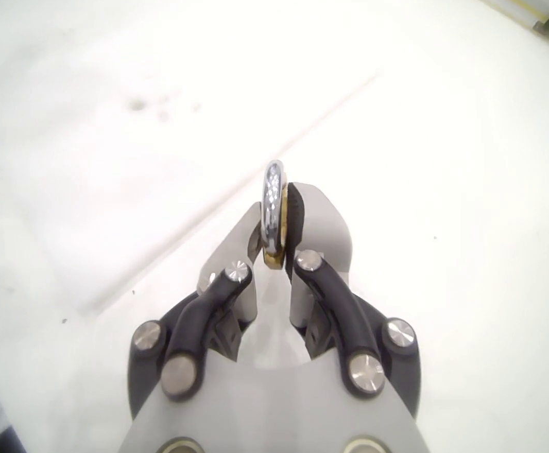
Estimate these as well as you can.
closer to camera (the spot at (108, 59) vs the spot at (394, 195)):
The spot at (394, 195)
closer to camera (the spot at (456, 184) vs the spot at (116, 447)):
The spot at (116, 447)
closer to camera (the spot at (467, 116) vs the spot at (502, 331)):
The spot at (502, 331)
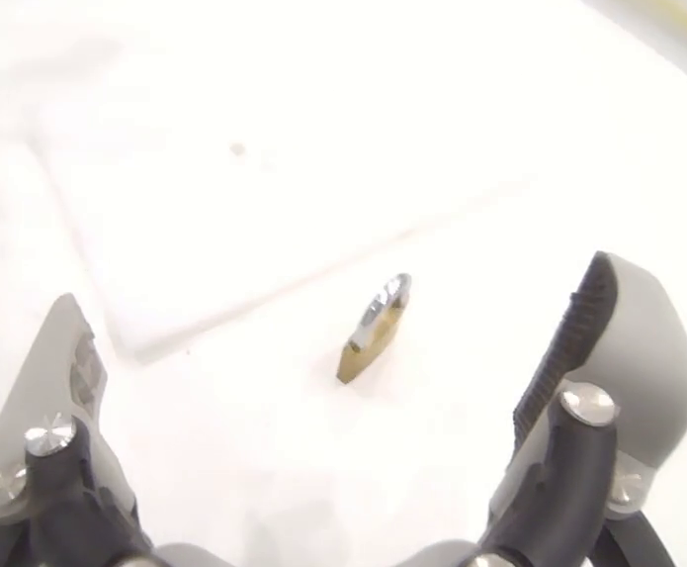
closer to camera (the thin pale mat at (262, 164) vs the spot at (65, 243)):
The spot at (65, 243)
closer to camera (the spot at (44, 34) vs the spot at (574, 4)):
The spot at (44, 34)
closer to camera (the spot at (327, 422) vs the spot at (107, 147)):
The spot at (327, 422)
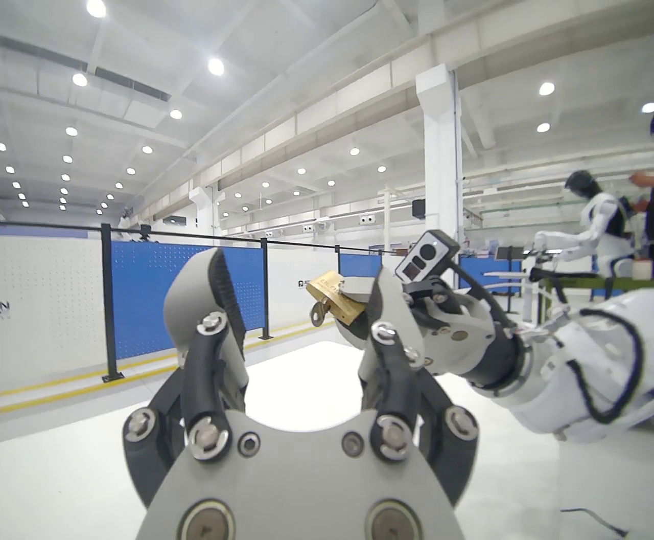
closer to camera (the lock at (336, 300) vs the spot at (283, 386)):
The lock at (336, 300)
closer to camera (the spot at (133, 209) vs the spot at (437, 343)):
The spot at (437, 343)
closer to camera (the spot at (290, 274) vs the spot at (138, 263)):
The spot at (138, 263)
